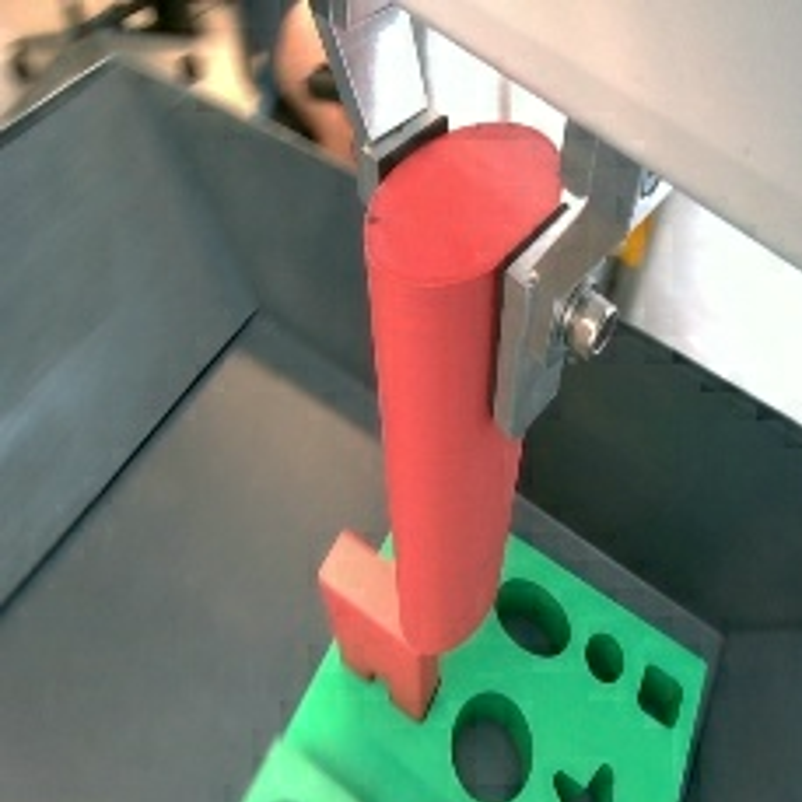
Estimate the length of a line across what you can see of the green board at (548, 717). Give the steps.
True size ≈ 26.5 cm
Endpoints: (295, 717), (698, 717)
Size in pixels = 698 − 295 = 403 px
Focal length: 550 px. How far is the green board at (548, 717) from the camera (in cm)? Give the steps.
Depth = focal length × true size ÷ size in pixels = 550 × 26.5 ÷ 403 = 36.2 cm
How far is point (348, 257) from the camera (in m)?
0.471
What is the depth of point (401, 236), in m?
0.117
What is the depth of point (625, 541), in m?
0.448
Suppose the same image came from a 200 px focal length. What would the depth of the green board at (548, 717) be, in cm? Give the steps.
Depth = focal length × true size ÷ size in pixels = 200 × 26.5 ÷ 403 = 13.2 cm
